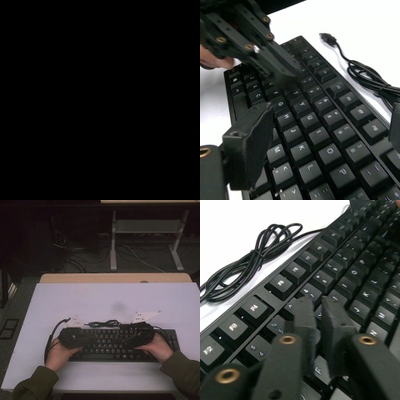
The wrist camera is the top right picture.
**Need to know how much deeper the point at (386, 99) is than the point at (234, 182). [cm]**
10.4

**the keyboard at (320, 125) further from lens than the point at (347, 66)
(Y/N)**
N

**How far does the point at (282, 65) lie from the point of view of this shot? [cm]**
17.6

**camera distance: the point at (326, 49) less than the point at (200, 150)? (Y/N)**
N

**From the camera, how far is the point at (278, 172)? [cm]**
14.0

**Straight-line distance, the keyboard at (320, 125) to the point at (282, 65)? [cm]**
6.8

